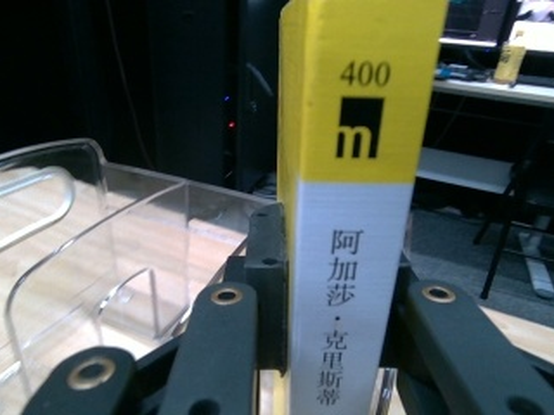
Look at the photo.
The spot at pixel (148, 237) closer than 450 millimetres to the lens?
Yes
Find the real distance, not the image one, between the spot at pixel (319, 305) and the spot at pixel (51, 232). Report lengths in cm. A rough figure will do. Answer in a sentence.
The distance of the spot at pixel (319, 305) from the spot at pixel (51, 232) is about 27 centimetres.
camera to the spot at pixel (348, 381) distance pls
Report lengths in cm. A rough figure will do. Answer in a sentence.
The z-distance from the camera to the spot at pixel (348, 381) is 8 centimetres.
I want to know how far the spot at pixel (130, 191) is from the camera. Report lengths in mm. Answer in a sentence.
In camera coordinates, the spot at pixel (130, 191) has a depth of 288 millimetres.
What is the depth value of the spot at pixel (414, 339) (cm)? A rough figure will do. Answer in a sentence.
The depth of the spot at pixel (414, 339) is 7 centimetres.
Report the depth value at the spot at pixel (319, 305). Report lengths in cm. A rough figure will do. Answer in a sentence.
In this image, the depth of the spot at pixel (319, 305) is roughly 7 centimetres.
